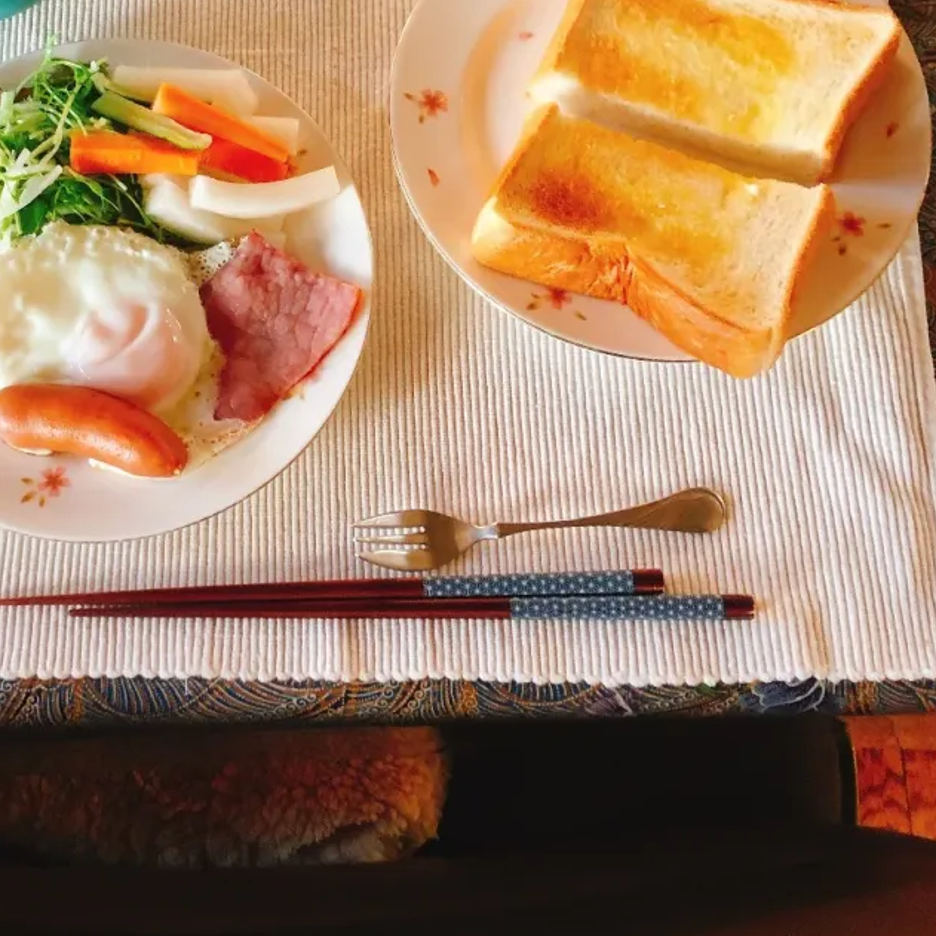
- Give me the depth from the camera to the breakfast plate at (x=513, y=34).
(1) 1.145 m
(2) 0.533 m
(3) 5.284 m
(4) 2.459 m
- 2
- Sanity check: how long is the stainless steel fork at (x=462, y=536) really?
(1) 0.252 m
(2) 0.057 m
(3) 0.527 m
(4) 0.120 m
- 4
